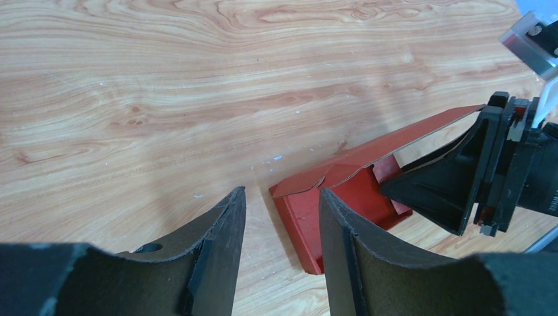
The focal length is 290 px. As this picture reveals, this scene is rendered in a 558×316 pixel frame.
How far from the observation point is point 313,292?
24.9 cm

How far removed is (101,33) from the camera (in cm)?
22.8

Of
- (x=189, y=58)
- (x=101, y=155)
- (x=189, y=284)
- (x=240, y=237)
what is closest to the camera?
(x=189, y=284)

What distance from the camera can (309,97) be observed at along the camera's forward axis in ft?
0.968

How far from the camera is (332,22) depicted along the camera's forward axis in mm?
333

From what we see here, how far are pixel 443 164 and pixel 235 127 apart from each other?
0.176 meters

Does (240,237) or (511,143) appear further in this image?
(511,143)

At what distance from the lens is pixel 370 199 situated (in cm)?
29.2

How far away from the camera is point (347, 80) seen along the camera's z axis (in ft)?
1.055

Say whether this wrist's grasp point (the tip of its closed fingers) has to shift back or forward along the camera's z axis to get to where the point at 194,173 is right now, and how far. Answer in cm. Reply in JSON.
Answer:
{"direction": "forward", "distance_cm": 8.3}

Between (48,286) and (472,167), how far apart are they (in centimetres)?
24.4

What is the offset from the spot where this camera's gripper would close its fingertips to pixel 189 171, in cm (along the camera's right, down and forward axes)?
(-7.6, -0.9, 8.2)

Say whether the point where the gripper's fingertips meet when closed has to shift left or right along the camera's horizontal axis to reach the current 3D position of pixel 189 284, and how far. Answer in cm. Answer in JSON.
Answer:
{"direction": "left", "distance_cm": 1.9}

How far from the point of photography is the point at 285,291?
240mm

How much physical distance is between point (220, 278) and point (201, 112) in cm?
18.3

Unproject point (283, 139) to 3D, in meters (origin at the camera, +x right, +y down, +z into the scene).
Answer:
(-0.001, -0.020, 0.272)

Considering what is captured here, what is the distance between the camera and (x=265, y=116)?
10.63 inches

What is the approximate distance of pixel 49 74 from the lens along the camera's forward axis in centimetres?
20.7

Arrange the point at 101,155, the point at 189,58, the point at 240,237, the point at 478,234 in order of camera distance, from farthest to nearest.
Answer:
the point at 478,234 → the point at 189,58 → the point at 101,155 → the point at 240,237

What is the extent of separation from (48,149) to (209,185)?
114 millimetres

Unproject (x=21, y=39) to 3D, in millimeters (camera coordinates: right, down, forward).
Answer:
(-191, -88, 205)

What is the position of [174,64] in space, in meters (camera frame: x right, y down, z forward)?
(-0.096, -0.084, 0.246)

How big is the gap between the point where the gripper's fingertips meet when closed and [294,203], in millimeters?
110

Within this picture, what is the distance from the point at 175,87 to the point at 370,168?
7.91 inches

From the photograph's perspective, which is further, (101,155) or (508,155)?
(101,155)

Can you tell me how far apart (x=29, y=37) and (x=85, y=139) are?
0.085 meters
